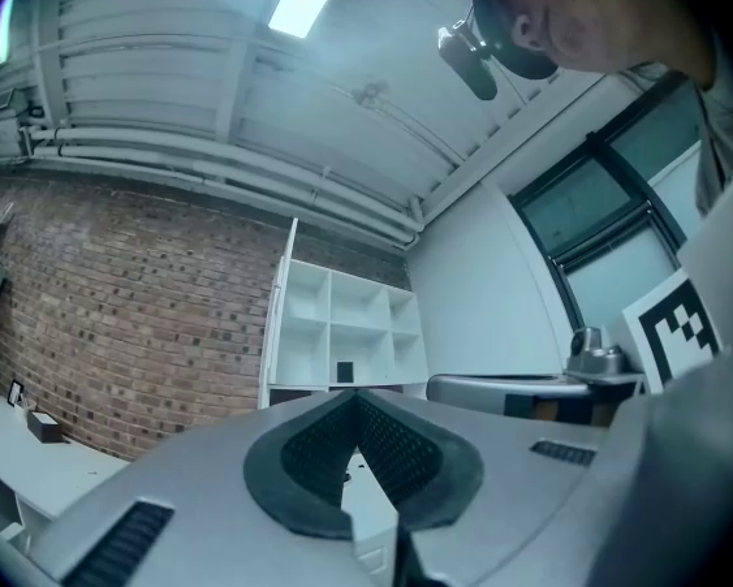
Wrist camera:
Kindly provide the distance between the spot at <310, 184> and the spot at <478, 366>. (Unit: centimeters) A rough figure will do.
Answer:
~172 cm
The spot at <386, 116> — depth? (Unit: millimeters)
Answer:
I'd estimate 1166 mm.
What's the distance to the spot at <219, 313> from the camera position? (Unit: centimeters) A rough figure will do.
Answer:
It's about 96 cm away.
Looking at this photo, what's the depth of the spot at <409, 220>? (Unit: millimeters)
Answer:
I'd say 1613 mm.
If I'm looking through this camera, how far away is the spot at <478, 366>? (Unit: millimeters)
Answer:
Its depth is about 1242 mm.
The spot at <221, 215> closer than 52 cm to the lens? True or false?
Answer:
False.
